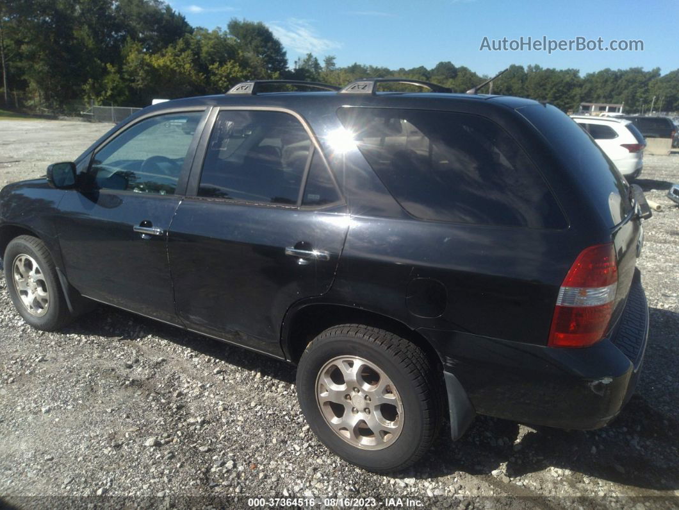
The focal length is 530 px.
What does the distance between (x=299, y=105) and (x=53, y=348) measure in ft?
8.98

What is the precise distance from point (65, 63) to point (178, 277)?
58.7 metres

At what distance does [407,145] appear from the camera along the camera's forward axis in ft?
8.64

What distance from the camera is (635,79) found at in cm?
7831

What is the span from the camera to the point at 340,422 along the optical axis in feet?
9.29

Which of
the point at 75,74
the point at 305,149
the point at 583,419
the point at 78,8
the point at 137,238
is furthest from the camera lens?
the point at 78,8

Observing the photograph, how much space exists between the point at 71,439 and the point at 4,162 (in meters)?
14.9

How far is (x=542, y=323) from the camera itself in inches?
89.1

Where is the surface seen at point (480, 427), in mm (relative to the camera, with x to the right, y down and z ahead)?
(845, 1030, 3190)

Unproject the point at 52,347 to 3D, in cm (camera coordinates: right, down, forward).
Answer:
(-221, 71, 411)

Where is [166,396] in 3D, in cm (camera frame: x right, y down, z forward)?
(-113, 93, 349)

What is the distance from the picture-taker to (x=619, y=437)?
3.09 metres

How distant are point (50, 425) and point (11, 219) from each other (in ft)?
6.18

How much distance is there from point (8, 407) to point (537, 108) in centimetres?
361

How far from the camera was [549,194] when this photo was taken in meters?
2.31

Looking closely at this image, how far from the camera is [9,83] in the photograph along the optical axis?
2169 inches

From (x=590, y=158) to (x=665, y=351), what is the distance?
2157 millimetres

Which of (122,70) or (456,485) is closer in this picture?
(456,485)

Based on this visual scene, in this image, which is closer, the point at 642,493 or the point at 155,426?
the point at 642,493

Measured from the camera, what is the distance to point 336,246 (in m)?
2.67

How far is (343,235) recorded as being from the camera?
2664mm

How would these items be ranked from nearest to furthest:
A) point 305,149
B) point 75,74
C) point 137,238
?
1. point 305,149
2. point 137,238
3. point 75,74
